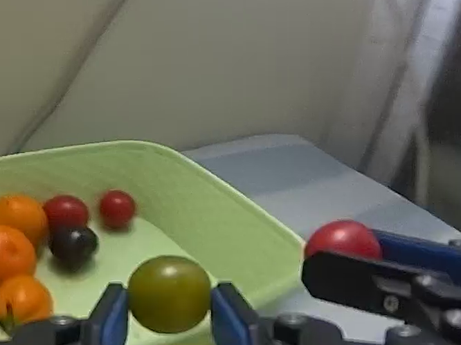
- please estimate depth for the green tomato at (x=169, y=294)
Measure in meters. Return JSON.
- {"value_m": 0.139}
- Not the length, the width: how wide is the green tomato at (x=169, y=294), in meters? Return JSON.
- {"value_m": 0.023}
